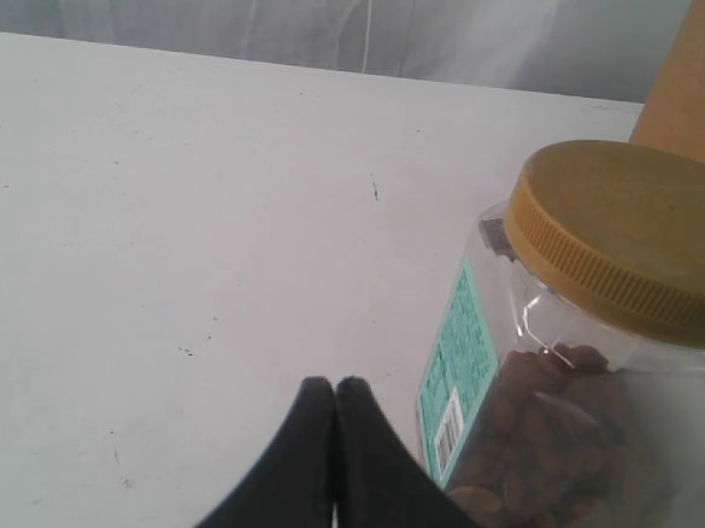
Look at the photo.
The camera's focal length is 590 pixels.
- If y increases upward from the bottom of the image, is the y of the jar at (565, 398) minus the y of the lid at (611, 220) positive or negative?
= negative
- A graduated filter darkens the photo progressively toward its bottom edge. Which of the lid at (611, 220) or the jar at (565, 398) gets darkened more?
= the jar
